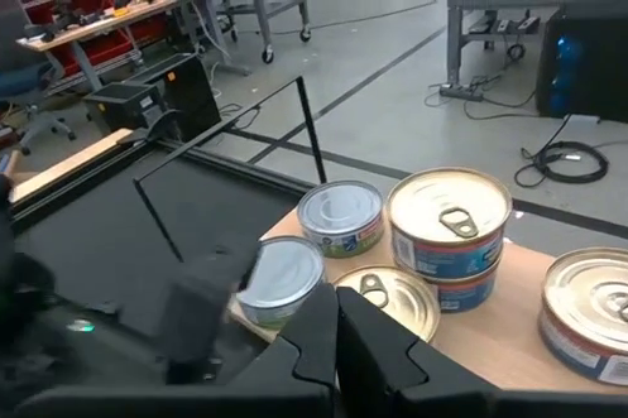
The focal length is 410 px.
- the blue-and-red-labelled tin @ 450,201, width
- Approximately 7.5cm.
